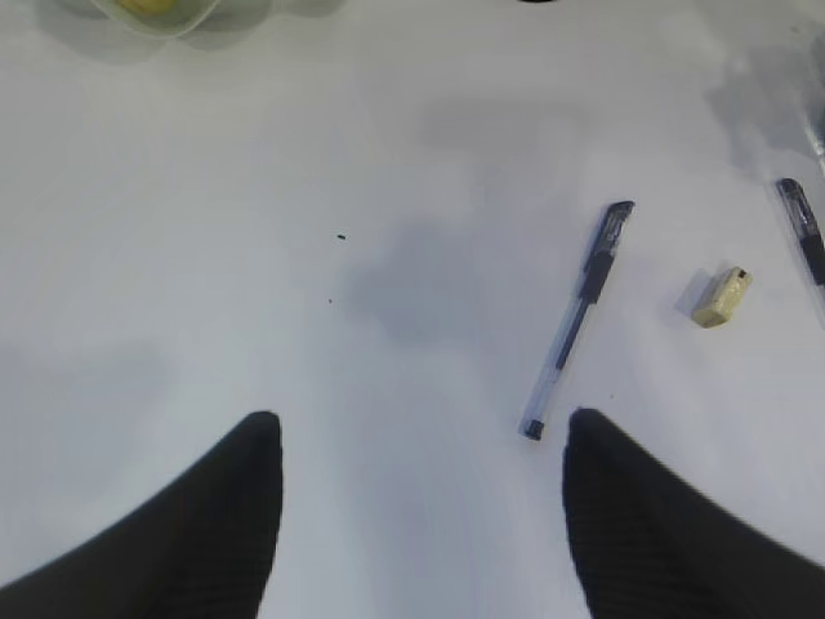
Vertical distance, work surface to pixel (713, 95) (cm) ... 0.0
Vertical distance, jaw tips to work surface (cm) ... 20.1
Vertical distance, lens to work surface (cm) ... 32.4
